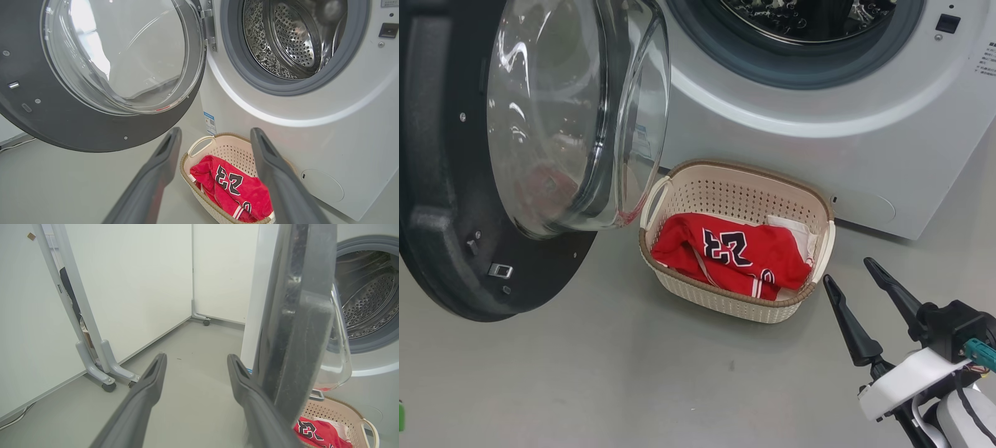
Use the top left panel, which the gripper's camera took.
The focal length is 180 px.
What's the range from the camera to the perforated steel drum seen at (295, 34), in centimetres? about 66.1 centimetres
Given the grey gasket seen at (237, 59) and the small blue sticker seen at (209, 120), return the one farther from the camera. the small blue sticker
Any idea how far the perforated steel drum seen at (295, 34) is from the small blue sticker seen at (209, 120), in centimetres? about 45.1 centimetres
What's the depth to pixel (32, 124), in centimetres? about 26.6 centimetres
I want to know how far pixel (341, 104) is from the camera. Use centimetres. about 33.2 centimetres
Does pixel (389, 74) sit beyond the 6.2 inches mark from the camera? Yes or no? yes
